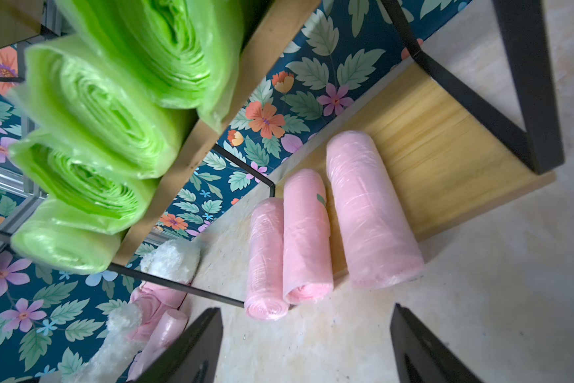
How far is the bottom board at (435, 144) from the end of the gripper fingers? I'd put it at 7.2 inches.
